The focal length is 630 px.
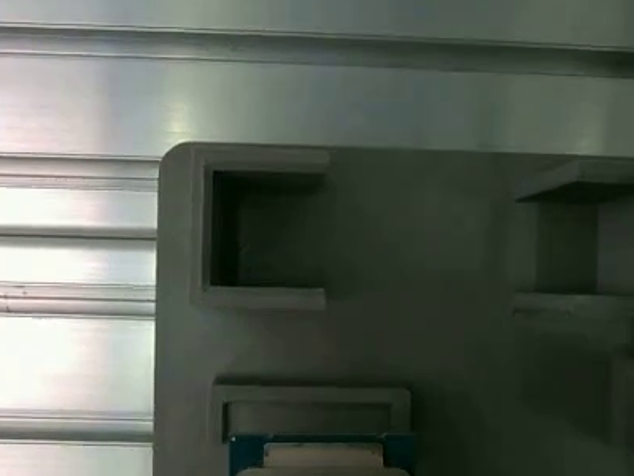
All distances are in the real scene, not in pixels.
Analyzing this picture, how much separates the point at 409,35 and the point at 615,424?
136 mm

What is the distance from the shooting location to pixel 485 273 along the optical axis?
0.635 ft

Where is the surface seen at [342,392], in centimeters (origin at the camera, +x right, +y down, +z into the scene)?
(0.7, 4.4, 17.7)

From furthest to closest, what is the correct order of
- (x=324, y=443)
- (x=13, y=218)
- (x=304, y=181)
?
(x=13, y=218)
(x=304, y=181)
(x=324, y=443)

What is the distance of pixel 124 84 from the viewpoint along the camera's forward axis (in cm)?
19.3

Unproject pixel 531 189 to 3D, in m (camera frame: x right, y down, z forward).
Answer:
(0.061, -0.014, 0.185)

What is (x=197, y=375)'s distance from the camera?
0.607 feet

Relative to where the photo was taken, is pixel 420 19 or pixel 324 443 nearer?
pixel 324 443

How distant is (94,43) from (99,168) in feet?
0.126

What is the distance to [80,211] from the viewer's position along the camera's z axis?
19.1cm

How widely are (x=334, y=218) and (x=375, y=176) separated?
0.018m

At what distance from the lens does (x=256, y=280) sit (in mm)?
188

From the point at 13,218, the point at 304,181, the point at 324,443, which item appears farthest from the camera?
the point at 13,218

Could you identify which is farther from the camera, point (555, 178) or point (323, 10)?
point (323, 10)

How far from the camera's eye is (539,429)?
7.60 inches

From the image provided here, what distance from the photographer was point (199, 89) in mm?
195

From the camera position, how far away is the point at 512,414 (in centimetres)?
19.2

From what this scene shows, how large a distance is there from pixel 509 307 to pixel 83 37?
0.506ft

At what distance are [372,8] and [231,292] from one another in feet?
0.344

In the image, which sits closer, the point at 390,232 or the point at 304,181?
the point at 304,181

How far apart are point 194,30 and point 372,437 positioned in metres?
0.130

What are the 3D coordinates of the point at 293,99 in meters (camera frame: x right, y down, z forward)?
(-0.008, -0.042, 0.197)

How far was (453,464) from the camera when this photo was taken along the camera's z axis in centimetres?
19.0
